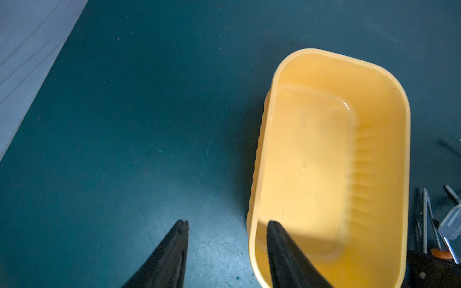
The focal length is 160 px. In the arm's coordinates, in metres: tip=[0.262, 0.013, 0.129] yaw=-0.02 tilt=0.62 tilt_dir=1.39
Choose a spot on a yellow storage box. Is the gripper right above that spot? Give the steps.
Yellow storage box: at (330, 176)
Spot straight below the gripper: (218, 194)
Offset right in the image ≈ 0.158 m
Offset up in the image ≈ 0.020 m
Image right, in the arm's axes = (cos(yaw), sin(yaw)) = (cos(-0.02), sin(-0.02)) = (1.000, -0.020)
Image up, in the arm's axes = (-sin(yaw), cos(yaw)) = (0.020, 1.000)
Move = offset right × image right + offset up × image up = 0.158 × (1.000, -0.020) + 0.020 × (0.020, 1.000) = (0.158, 0.017) m
Goal = tip + move = (0.262, 0.013) + (0.158, 0.017) = (0.420, 0.030) m
Distance to move = √(0.158² + 0.017²) = 0.159 m
Lined up (within 0.02 m)? 0.159 ≥ 0.02, so no
